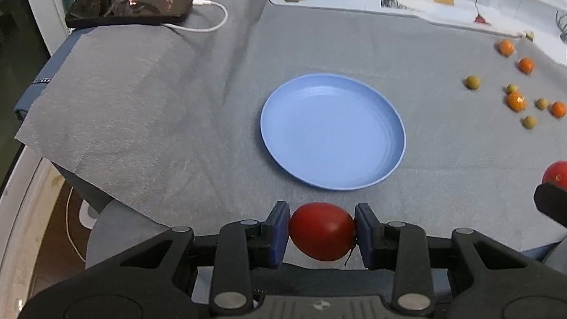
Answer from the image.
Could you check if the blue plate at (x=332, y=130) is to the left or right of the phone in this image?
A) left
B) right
B) right
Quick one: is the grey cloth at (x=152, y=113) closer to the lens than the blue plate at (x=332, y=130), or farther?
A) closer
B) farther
A) closer
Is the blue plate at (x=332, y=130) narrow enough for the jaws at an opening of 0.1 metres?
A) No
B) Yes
A) No
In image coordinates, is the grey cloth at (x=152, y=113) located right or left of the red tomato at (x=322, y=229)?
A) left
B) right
A) left
